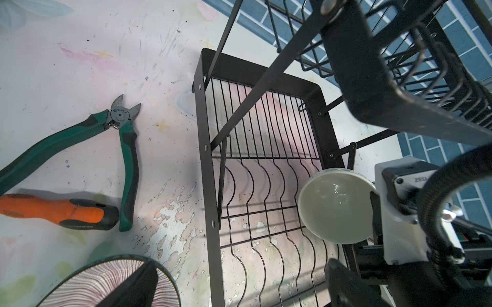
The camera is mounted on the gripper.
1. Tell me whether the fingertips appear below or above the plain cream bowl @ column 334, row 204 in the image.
below
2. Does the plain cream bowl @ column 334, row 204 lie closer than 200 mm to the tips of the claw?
no
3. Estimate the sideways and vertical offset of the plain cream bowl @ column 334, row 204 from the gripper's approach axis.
15.6 cm to the right and 8.6 cm down
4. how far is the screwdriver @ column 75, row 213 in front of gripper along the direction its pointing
8.4 cm
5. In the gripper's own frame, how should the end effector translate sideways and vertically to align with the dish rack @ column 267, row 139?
6.3 cm to the right and 2.6 cm down
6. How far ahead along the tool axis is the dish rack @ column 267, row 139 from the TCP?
29.0 cm
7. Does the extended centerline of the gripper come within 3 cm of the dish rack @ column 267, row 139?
no
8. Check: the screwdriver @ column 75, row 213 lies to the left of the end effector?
yes
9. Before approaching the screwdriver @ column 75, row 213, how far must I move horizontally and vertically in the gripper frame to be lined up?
17.1 cm to the left and 3.4 cm down
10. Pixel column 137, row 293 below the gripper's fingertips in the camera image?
yes
